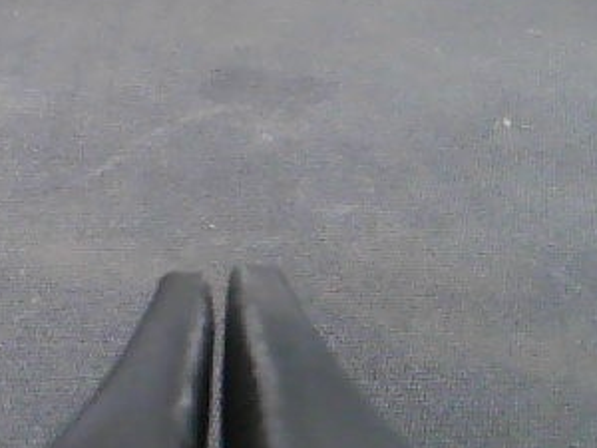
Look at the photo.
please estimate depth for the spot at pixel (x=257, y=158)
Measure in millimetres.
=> 459 mm.
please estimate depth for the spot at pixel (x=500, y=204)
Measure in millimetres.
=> 436 mm.
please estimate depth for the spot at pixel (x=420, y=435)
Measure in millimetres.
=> 327 mm.
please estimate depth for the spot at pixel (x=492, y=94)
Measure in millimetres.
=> 523 mm.
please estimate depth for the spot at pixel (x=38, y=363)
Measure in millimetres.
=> 342 mm.
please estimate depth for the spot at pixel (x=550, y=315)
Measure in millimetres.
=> 378 mm.
